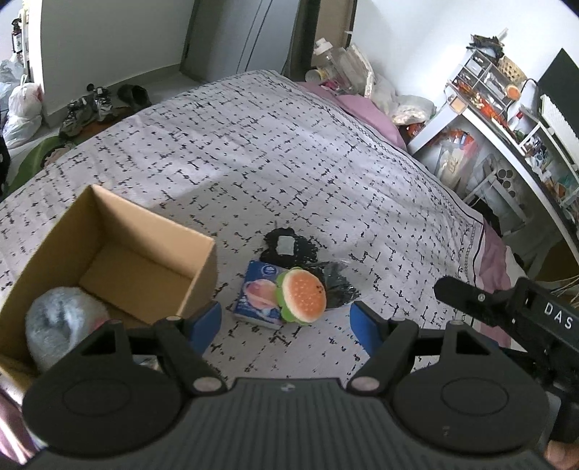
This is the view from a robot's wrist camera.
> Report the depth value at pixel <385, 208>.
Approx. 468 millimetres
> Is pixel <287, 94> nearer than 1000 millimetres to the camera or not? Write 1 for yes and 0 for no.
1
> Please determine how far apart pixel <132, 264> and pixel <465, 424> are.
Approx. 315 millimetres
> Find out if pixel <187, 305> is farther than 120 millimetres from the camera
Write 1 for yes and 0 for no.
1
